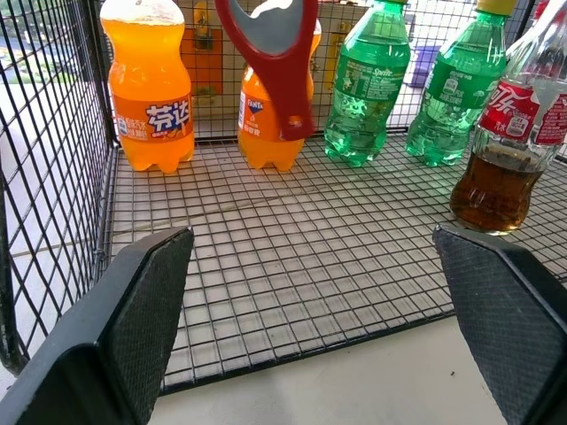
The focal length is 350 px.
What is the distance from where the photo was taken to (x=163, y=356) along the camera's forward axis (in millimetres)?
78

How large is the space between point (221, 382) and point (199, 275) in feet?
0.220

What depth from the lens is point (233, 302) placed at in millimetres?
183

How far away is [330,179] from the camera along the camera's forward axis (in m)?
0.316

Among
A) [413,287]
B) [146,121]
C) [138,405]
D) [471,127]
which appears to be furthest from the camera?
[471,127]

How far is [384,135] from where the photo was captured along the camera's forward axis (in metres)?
0.343

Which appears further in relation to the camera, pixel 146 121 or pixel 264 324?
pixel 146 121

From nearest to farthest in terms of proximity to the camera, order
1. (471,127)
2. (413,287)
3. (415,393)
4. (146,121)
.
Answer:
(415,393), (413,287), (146,121), (471,127)

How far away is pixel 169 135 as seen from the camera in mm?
277

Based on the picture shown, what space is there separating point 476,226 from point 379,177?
9.4 cm

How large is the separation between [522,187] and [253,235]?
19.3 centimetres

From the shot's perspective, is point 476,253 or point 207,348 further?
point 207,348

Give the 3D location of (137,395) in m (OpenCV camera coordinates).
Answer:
(-0.027, 0.034, 0.066)

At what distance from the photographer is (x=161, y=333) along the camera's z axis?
7.7 centimetres

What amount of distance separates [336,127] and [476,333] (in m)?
0.291

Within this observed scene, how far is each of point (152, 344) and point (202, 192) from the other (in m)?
0.213

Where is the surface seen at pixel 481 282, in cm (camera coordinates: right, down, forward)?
(4.6, 1.6, 8.0)

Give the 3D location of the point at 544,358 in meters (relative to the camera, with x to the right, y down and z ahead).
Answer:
(0.046, 0.025, 0.061)

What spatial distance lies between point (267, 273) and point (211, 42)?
29.5 centimetres

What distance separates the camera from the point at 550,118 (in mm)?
218

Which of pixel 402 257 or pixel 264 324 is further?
pixel 402 257

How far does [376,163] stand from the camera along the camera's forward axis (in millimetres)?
355

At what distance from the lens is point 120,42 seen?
0.241 meters
